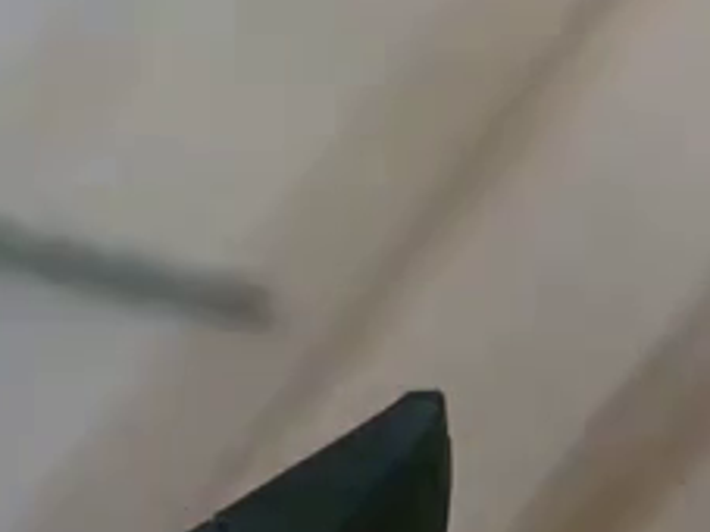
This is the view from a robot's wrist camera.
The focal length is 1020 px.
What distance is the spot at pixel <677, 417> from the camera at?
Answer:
approx. 20.0 centimeters
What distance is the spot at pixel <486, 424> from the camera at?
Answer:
approx. 21.2 centimeters
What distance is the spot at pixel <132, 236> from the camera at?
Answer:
approx. 24.2 centimeters
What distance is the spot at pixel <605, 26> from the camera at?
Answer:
approx. 21.8 centimeters
